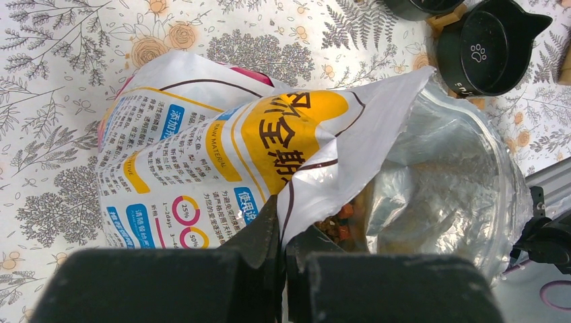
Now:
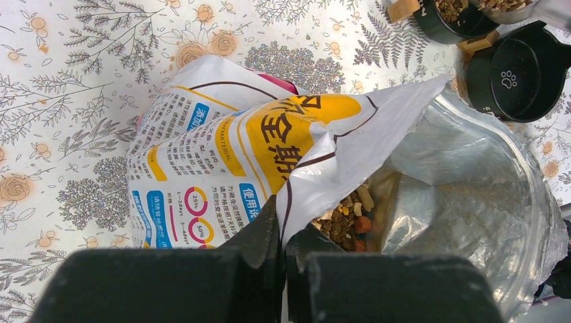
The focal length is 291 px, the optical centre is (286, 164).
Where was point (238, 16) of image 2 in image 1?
[194, 5]
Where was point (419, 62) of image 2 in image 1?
[389, 41]
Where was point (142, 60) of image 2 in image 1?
[93, 60]
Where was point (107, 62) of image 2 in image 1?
[53, 64]
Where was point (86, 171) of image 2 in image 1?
[46, 184]
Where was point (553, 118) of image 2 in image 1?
[522, 88]
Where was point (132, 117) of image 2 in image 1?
[91, 122]
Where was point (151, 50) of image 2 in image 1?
[102, 48]
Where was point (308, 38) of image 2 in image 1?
[272, 23]
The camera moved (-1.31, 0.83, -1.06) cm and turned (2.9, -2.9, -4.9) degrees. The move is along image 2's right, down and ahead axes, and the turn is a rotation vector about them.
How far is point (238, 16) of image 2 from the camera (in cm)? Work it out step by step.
In image 1: (194, 5)
Lens distortion: small
With the camera's turn undone = (194, 5) rotated by (-2.9, 2.9, 4.9) degrees = (225, 19)
Shift in x = 225 - 238 = -13 px
Pixels from centre = 225 - 286 = -61 px
Depth = (focal length * move right - pixels from centre * move ahead) / shift = (291 * (-1.31) - (-61) * (-1.06)) / (-13) = (-381.21 - 64.66) / (-13) = -445.87 / (-13) = 34.3 cm
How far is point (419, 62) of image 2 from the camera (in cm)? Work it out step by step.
In image 1: (389, 41)
Lens distortion: small
With the camera's turn undone = (389, 41) rotated by (-2.9, 2.9, 4.9) degrees = (413, 66)
Shift in x = 413 - 419 = -6 px, too small to triangulate
Depth by eye ~ 40.9 cm
